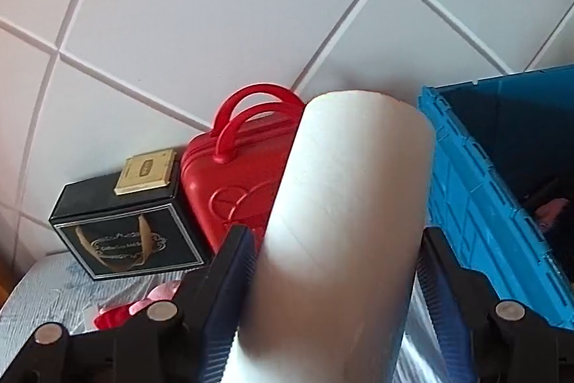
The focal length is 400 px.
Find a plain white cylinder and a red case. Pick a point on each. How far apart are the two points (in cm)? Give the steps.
Plain white cylinder: pixel (309, 371), depth ≈ 7.8 cm
Red case: pixel (230, 169), depth ≈ 56.8 cm
Offset across the image ≈ 14.3 cm
Depth offset = 56.8 - 7.8 = 49.0 cm
Total distance = sqrt(offset across the image^2 + depth offset^2) = sqrt(14.3^2 + 49.0^2) = 51.0 cm
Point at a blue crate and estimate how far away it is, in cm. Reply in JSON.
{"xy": [510, 131], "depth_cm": 57.8}
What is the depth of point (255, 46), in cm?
65.9
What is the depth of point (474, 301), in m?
0.08
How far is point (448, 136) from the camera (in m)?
0.45
